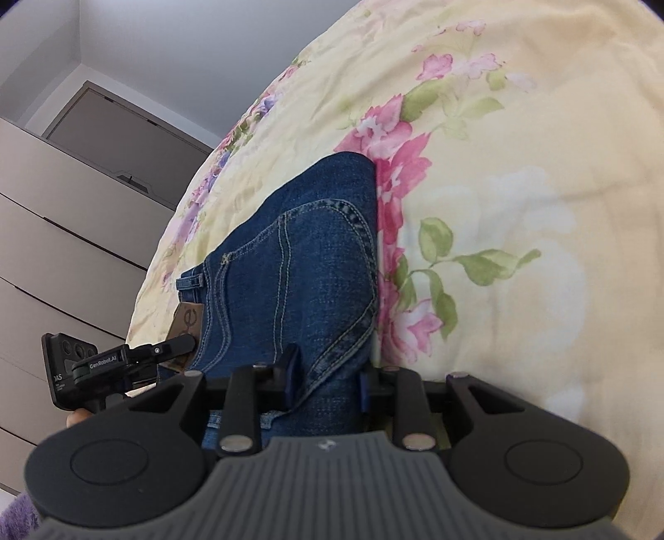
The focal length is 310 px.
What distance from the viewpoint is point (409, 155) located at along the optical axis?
0.158 meters

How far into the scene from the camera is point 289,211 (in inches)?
6.70

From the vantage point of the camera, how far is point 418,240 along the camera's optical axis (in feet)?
0.433

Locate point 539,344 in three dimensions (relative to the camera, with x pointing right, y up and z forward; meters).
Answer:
(0.064, -0.020, 0.077)

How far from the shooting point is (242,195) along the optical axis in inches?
14.36

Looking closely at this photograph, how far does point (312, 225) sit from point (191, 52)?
8.159 ft

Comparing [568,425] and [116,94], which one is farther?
[116,94]

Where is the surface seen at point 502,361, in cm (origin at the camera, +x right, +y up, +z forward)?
(5.5, -2.6, 8.6)

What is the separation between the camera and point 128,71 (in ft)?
6.095

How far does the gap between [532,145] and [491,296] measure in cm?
6.7

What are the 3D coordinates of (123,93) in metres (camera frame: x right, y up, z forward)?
(-1.897, 1.707, 2.013)

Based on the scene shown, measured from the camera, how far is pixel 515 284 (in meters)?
0.091

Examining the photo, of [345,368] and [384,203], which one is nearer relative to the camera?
[345,368]

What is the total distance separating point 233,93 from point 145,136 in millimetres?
877

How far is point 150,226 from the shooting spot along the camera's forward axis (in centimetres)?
165.2

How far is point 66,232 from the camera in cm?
129.2

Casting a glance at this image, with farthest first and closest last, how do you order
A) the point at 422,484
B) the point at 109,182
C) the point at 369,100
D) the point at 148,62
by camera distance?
the point at 148,62 → the point at 109,182 → the point at 369,100 → the point at 422,484

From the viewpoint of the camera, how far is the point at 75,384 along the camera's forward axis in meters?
0.199

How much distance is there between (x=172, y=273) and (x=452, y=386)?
2.115ft

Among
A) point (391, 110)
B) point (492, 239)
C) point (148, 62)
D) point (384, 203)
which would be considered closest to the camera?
point (492, 239)

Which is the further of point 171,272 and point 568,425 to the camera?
point 171,272

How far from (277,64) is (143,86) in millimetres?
1392

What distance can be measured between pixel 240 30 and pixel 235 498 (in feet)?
7.474
